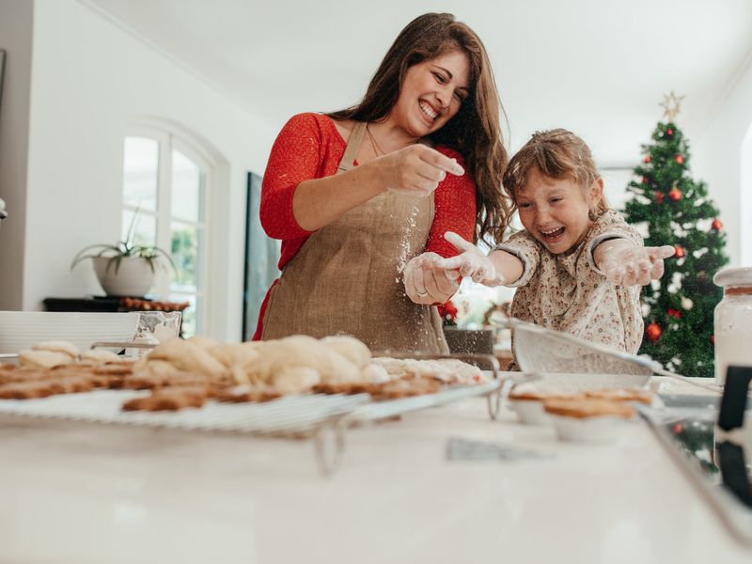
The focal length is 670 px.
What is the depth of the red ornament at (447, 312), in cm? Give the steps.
Opposite edges: (444, 303), (454, 325)
Physical size ~ 15.6 cm
Apparent size = sqrt((454 - 444)**2 + (325 - 303)**2) = 24 px
Distance from the camera = focal length * physical size / apparent size = 670 * 15.6 / 24 = 435.5 cm
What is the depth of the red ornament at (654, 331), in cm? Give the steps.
Opposite edges: (653, 321), (653, 343)
Physical size ~ 12.1 cm
Apparent size = 343 - 321 = 22 px
Distance from the camera = focal length * physical size / apparent size = 670 * 12.1 / 22 = 368.5 cm
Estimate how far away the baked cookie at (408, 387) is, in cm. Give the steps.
Opposite edges: (368, 393), (439, 382)
Physical size ~ 5.6 cm
Apparent size = sqrt((439 - 368)**2 + (393 - 382)**2) = 72 px
Distance from the camera = focal length * physical size / apparent size = 670 * 5.6 / 72 = 52.1 cm
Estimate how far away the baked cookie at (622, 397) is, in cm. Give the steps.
Opposite edges: (584, 392), (653, 399)
Physical size ~ 6.0 cm
Apparent size = sqrt((653 - 584)**2 + (399 - 392)**2) = 69 px
Distance from the camera = focal length * physical size / apparent size = 670 * 6.0 / 69 = 58.3 cm
